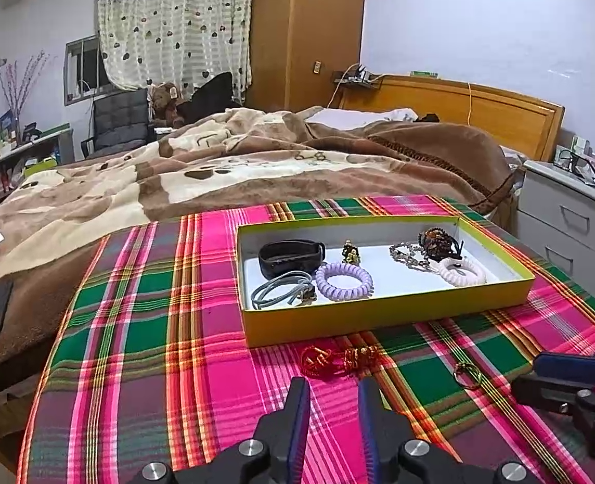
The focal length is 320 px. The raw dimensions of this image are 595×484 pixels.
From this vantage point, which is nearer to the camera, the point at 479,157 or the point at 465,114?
the point at 479,157

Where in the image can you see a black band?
(292, 257)

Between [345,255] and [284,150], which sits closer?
[345,255]

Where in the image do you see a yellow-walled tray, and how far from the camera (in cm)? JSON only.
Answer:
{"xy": [393, 311], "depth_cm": 23.3}

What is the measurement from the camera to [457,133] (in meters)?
0.925

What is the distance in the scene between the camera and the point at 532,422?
0.147m

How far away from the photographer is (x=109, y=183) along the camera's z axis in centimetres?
81.6

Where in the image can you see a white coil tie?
(463,270)

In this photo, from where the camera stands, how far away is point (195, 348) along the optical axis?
0.222 meters

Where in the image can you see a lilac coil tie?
[344,280]

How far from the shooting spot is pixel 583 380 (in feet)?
0.404

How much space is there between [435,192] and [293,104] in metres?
1.509

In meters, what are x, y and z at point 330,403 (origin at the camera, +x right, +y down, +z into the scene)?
(0.019, 0.099, 0.179)

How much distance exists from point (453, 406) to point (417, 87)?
1793 mm

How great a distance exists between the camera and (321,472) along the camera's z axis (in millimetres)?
137

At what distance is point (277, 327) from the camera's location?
0.717ft

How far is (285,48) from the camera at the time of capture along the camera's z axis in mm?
1854

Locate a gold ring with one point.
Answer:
(468,374)

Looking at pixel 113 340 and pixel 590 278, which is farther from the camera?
pixel 590 278

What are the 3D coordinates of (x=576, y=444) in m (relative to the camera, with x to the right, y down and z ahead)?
(0.189, 0.129, 0.121)

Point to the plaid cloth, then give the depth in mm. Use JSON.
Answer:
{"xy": [159, 356], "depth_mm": 214}

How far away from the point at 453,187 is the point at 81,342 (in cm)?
90.7

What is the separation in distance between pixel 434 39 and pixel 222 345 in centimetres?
193.3
